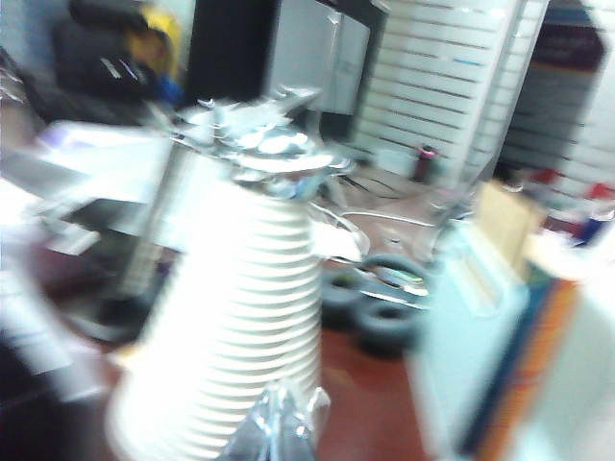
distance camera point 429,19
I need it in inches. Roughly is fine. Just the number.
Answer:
67
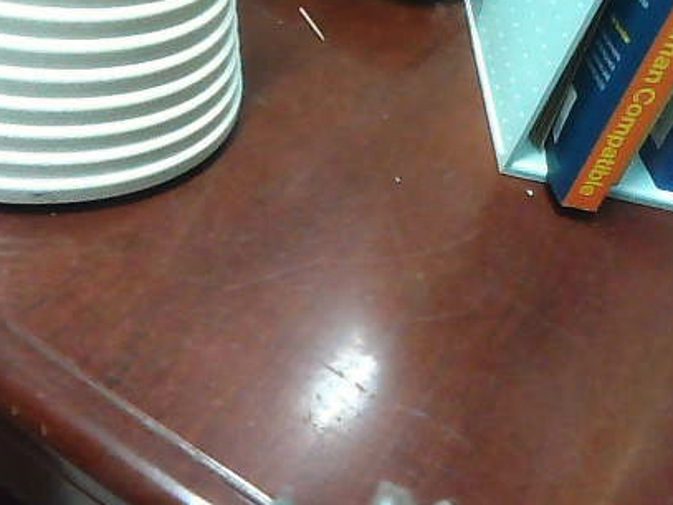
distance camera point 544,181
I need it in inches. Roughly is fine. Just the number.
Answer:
14
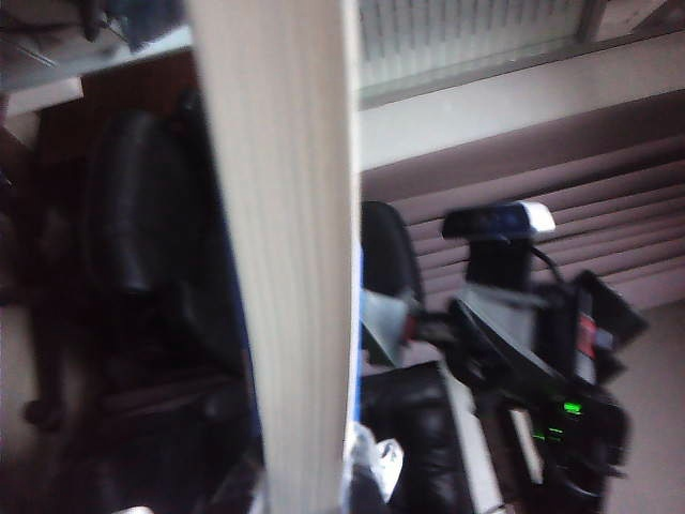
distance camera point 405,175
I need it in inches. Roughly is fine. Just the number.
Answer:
59
